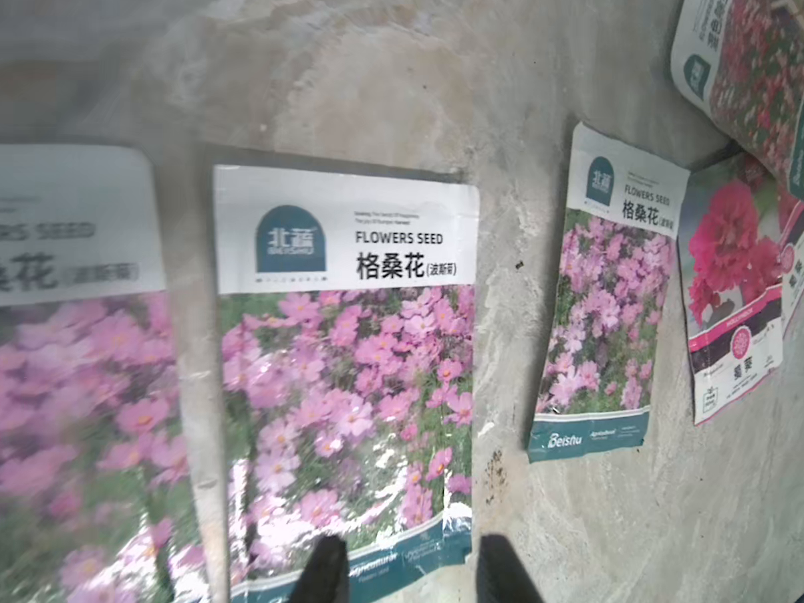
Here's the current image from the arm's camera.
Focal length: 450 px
horizontal and vertical end effector correction for the red-pink mix packet located at (750, 61)	9 in to the right / 3 in up.
the magenta packet located at (737, 275) lateral position vs fingertips	10 in to the right.
remaining end effector advance to the red-pink mix packet located at (750, 61)	11 in.
forward fingertip travel left to the magenta packet located at (737, 275)	10 in.
